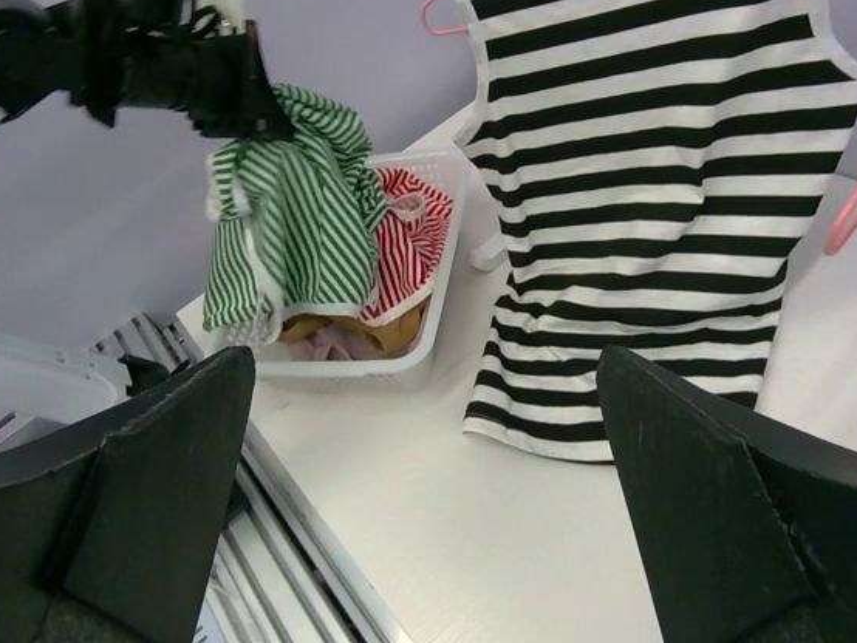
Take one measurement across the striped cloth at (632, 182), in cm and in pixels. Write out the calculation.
Real size ≈ 31.9 cm
Endpoints: (488, 188), (830, 176)
Size in the image = √((830 − 488)² + (188 − 176)²) = 342 px
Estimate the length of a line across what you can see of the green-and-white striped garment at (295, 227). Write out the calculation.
Real size ≈ 22.8 cm
Endpoints: (292, 315), (300, 88)
Size in the image = √((300 − 292)² + (315 − 88)²) = 227 px
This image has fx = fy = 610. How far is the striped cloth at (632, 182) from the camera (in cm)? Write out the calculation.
Distance from the camera = focal length × real size / size in the image = 610 × 31.9 / 342 = 56.9 cm
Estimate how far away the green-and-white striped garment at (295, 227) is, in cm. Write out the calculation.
Distance from the camera = focal length × real size / size in the image = 610 × 22.8 / 227 = 61.3 cm
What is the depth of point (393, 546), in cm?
56.5
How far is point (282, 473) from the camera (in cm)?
65.2
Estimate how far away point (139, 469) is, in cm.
9.1
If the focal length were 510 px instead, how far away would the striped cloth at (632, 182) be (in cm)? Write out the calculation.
Distance from the camera = focal length × real size / size in the image = 510 × 31.9 / 342 = 47.6 cm
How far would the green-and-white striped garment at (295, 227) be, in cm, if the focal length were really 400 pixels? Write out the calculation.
Distance from the camera = focal length × real size / size in the image = 400 × 22.8 / 227 = 40.2 cm
